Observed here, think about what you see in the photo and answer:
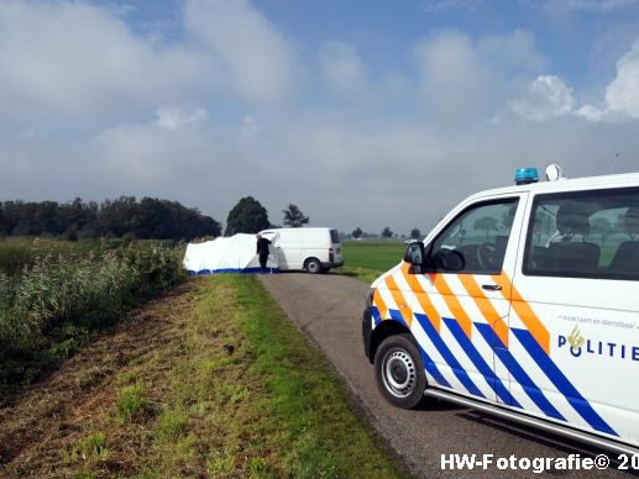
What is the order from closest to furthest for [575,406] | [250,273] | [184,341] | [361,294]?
[575,406], [184,341], [361,294], [250,273]

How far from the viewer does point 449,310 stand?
14.9ft

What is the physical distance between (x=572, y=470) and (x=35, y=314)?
25.5ft

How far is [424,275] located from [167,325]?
21.3 feet

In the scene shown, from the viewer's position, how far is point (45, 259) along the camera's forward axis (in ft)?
32.7

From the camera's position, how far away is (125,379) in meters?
6.11

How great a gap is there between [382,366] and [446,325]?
109cm

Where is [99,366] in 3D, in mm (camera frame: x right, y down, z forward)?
(-3030, 1747, 6868)

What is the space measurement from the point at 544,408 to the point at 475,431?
0.96 meters

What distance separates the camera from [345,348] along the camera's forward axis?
25.9 feet

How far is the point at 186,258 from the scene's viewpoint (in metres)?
23.8

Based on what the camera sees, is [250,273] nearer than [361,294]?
No

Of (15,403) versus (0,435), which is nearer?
(0,435)

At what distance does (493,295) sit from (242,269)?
19.6 metres

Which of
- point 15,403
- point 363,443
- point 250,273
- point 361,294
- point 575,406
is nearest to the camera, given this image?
point 575,406

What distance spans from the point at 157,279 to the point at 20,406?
10.9 m

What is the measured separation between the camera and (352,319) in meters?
10.7

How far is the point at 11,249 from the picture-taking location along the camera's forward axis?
11396 millimetres

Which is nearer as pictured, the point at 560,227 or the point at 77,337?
the point at 560,227

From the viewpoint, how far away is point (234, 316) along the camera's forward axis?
33.4 ft

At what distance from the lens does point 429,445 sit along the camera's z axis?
425cm

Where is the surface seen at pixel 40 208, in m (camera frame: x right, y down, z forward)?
(-23.09, -2.59, 41.20)

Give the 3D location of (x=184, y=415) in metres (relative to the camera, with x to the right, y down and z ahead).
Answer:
(-1.30, 1.70, 4.81)
